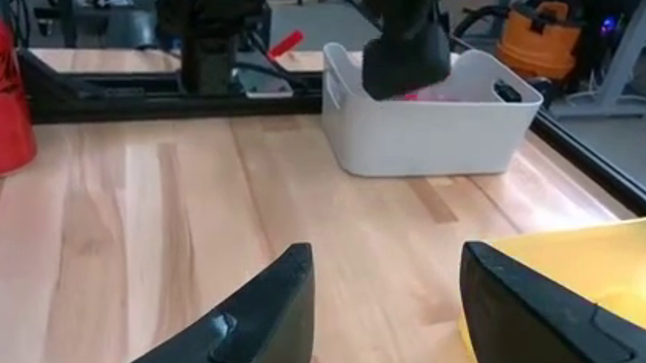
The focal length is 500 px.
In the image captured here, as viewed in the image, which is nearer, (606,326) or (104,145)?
(606,326)

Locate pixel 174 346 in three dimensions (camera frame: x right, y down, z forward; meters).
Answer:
(-0.019, 0.021, 0.065)

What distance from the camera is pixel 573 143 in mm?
537

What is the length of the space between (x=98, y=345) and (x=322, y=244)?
162 millimetres

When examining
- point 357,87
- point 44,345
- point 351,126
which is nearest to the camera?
point 44,345

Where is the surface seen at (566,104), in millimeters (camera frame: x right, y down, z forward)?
(1357, -429, 2746)

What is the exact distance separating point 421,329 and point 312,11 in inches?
138.58

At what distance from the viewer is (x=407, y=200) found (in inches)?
17.43

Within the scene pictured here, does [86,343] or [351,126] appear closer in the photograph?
[86,343]

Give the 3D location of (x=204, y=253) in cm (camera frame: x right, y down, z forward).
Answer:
(-8.3, 5.1, 36.2)

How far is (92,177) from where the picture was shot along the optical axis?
42.1 centimetres

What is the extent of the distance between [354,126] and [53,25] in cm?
255.7

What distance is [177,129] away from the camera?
0.498m

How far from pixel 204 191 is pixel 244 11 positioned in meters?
0.174

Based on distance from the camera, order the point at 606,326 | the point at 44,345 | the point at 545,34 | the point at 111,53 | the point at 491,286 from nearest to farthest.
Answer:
1. the point at 606,326
2. the point at 491,286
3. the point at 44,345
4. the point at 111,53
5. the point at 545,34

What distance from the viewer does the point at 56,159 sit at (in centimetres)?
43.7

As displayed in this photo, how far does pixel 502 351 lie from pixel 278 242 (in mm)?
300

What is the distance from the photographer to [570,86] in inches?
115.44

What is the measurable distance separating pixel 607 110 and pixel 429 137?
2738 millimetres

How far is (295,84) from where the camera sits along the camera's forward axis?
56.0cm

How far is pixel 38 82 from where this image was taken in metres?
0.462

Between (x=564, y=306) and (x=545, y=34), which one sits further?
(x=545, y=34)

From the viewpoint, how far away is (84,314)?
0.309 meters
